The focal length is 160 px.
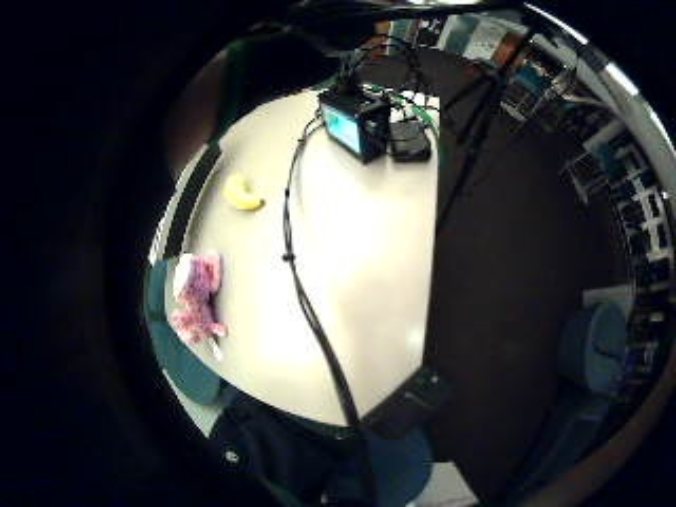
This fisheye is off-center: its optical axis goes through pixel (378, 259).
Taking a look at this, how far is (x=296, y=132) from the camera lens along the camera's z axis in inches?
11.46

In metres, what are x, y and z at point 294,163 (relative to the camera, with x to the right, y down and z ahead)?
(-0.172, -0.198, 0.274)

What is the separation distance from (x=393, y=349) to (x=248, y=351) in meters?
0.252

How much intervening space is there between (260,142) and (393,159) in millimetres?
360

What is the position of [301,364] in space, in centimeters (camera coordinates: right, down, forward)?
(-11.7, 16.0, 19.8)

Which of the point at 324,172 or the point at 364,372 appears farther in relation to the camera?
the point at 324,172

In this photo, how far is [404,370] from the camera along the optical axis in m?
0.196

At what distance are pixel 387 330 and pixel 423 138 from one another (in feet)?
1.154

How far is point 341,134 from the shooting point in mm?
244

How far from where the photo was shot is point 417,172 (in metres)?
0.266

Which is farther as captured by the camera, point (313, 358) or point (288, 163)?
point (288, 163)

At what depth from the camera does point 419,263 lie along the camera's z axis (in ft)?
0.751

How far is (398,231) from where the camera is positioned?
0.787 ft

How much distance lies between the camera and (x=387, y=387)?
190 mm

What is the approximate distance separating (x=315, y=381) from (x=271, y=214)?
288 mm

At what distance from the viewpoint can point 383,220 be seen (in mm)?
244

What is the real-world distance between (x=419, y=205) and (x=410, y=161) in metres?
0.101

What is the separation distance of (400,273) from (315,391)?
8.96 inches

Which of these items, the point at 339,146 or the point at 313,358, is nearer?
the point at 313,358

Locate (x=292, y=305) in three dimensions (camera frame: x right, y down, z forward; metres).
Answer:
(-0.128, 0.069, 0.217)

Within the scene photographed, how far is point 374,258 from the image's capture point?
0.757 ft
